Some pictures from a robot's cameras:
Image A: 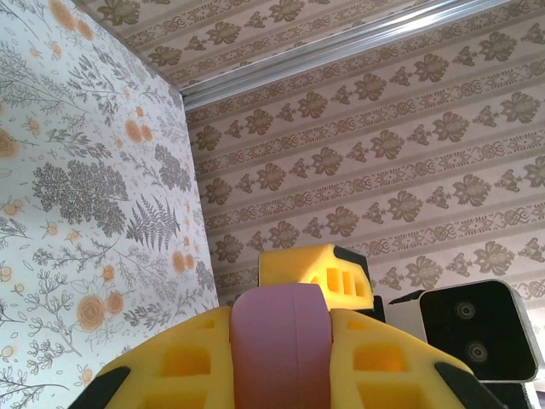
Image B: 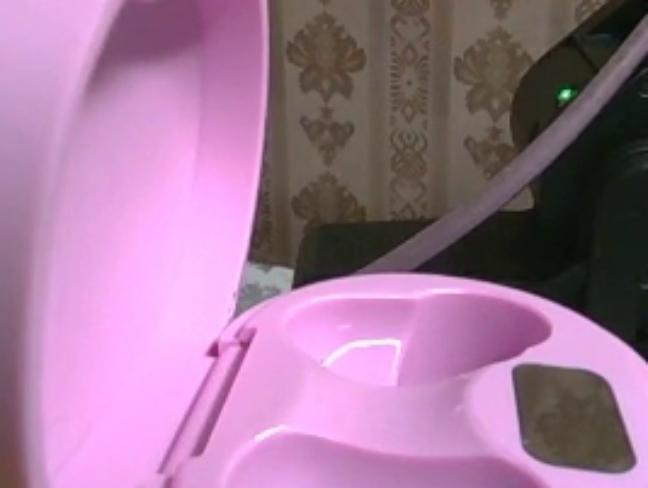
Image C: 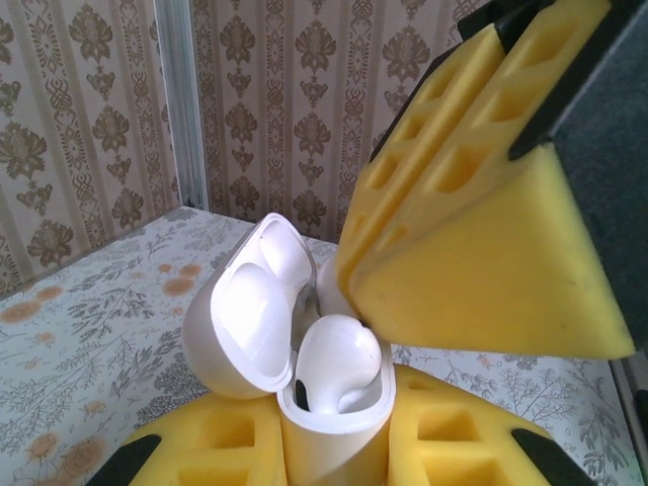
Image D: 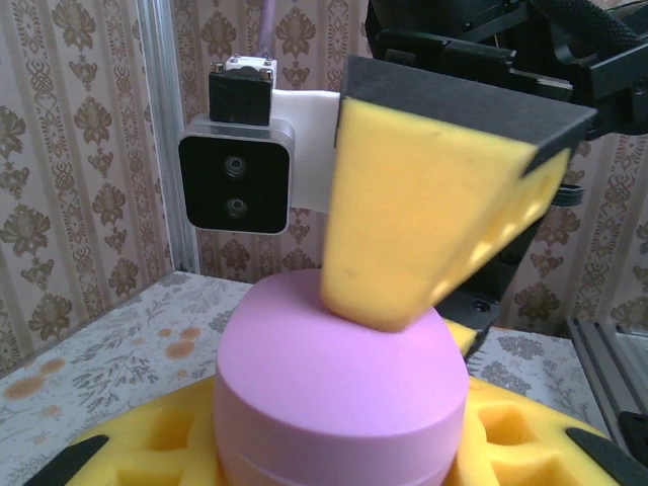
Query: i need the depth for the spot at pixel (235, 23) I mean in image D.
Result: 0.653 meters
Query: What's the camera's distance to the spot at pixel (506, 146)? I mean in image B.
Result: 0.720 meters
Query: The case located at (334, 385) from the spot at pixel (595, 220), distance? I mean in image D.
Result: 0.656 meters
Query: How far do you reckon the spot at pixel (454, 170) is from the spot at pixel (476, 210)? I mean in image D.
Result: 0.007 meters
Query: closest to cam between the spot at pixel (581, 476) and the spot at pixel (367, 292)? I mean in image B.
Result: the spot at pixel (581, 476)
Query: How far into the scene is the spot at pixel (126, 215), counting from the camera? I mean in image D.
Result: 0.703 meters
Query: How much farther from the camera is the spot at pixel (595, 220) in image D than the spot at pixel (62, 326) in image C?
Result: 0.119 meters
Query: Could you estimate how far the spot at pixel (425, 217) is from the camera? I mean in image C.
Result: 0.061 meters
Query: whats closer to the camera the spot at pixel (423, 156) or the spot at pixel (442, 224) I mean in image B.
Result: the spot at pixel (442, 224)
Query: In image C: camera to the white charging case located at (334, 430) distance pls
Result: 0.061 meters
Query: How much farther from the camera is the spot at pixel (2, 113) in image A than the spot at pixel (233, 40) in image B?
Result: 0.246 meters
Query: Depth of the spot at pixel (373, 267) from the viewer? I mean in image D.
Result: 0.065 meters
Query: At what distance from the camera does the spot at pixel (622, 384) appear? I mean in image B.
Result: 0.079 meters
